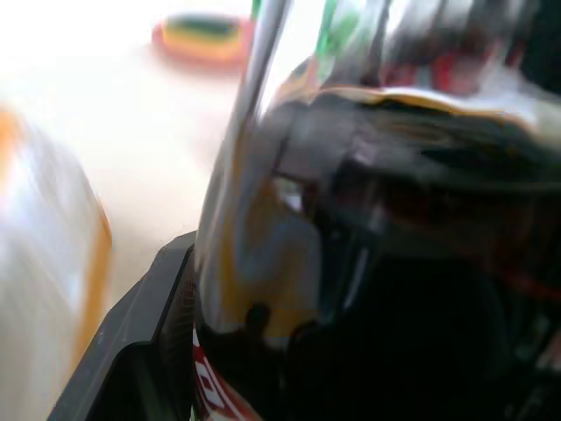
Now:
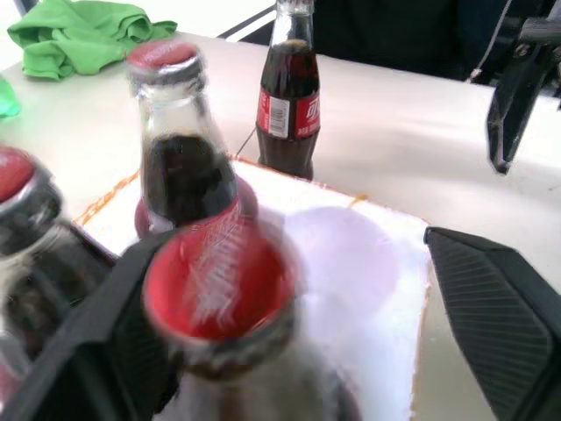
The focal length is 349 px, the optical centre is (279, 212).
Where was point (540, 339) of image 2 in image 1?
on the gripper
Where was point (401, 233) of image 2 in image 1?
out of view
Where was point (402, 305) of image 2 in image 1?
out of view
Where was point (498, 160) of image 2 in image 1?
out of view
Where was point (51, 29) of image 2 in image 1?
out of view
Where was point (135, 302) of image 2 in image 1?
on the gripper
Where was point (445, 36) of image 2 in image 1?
out of view
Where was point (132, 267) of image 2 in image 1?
on the gripper
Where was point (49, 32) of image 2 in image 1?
out of view
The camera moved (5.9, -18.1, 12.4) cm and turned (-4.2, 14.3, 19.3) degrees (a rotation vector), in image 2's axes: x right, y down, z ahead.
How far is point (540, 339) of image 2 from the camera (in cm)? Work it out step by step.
In image 1: it moves with the camera, so can't triangulate
Depth ≈ 5.8 cm
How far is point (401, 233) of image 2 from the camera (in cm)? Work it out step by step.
In image 1: out of view, so can't triangulate
Depth ≈ 18.8 cm
